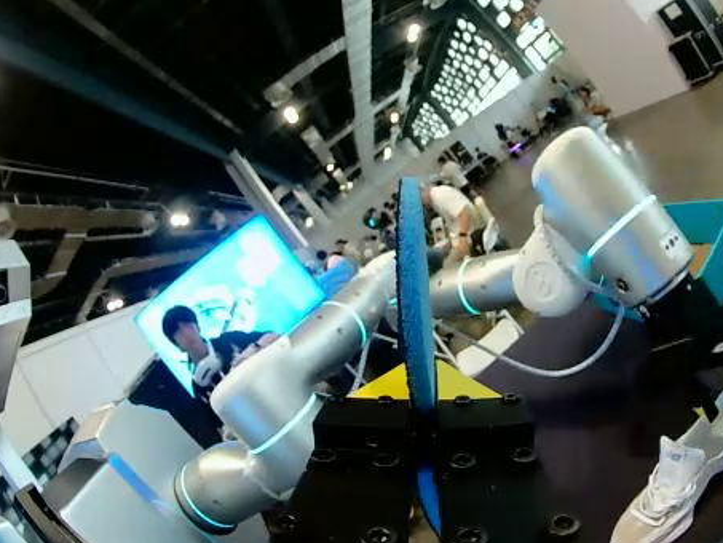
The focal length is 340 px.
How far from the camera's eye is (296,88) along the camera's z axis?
19.156 feet

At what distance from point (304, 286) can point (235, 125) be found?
537.9 cm

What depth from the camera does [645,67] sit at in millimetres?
3209

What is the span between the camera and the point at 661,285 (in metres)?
0.205

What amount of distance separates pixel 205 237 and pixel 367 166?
3.952 meters

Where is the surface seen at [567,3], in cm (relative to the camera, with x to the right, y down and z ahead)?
(331.3, -460.9, 356.8)

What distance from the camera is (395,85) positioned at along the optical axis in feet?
22.894

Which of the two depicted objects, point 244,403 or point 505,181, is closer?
point 244,403

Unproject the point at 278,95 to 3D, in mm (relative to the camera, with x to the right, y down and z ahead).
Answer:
(-1728, -3284, 5693)

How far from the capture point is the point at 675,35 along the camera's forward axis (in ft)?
7.940

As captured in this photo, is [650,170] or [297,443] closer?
[297,443]

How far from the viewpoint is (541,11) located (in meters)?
4.148

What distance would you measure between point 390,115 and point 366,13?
290.3cm

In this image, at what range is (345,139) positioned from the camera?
7582mm

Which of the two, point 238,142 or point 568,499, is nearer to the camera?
point 568,499

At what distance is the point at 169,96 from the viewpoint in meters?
4.373

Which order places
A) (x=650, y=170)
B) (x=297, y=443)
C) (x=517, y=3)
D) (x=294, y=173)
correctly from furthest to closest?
(x=294, y=173)
(x=517, y=3)
(x=650, y=170)
(x=297, y=443)

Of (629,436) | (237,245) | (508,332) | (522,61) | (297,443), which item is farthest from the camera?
(522,61)

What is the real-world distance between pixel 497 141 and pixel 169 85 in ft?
21.856

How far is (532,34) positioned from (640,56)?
255.0 cm

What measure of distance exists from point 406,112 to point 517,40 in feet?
10.332

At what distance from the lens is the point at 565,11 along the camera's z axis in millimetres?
3732

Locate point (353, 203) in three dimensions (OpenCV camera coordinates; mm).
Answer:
(-195, -1496, 7385)
